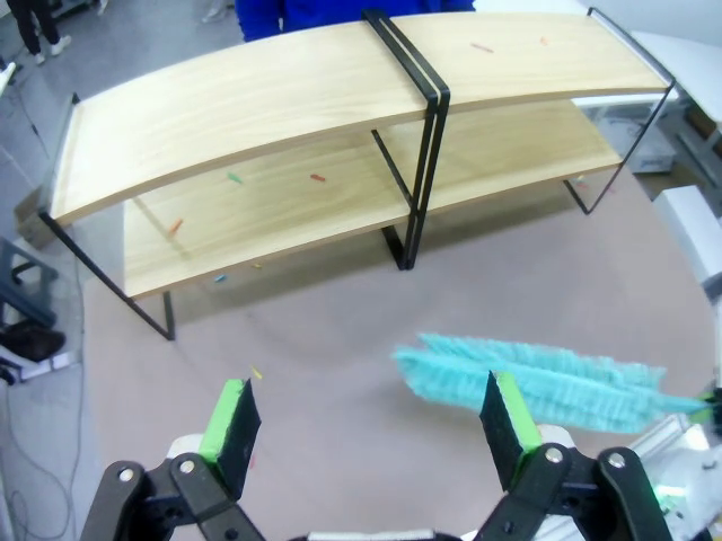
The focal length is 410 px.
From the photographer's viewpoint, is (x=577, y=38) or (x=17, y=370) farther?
(x=17, y=370)

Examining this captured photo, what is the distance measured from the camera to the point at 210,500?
8.0cm

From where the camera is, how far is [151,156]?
1.176ft

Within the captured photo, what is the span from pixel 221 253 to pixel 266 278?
0.542 ft

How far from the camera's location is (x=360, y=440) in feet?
1.846

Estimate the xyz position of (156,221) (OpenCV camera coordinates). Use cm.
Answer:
(-29.5, -7.9, 53.7)

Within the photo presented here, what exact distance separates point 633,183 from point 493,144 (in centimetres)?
45.6

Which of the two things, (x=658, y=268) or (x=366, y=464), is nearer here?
(x=366, y=464)

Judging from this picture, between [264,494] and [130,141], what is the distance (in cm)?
49.4

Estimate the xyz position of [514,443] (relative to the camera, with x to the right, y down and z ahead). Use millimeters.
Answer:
(42, 46, 101)

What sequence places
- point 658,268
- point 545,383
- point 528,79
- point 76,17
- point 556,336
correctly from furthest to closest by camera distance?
point 76,17 → point 658,268 → point 556,336 → point 528,79 → point 545,383

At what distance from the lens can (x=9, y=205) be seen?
67.48 inches

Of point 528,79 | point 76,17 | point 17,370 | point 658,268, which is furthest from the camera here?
point 76,17

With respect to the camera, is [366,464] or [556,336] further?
[556,336]

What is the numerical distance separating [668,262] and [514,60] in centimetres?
58.1

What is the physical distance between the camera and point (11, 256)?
1258 mm

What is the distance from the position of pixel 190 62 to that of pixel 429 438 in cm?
60.5

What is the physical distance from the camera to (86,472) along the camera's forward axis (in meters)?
1.195

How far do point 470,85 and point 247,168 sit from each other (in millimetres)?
342

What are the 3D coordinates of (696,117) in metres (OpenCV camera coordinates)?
(2.111, -0.999, 1.803)

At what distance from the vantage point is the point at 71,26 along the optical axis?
2647 millimetres

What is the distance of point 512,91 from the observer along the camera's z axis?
0.396 metres

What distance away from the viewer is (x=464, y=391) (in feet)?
1.297
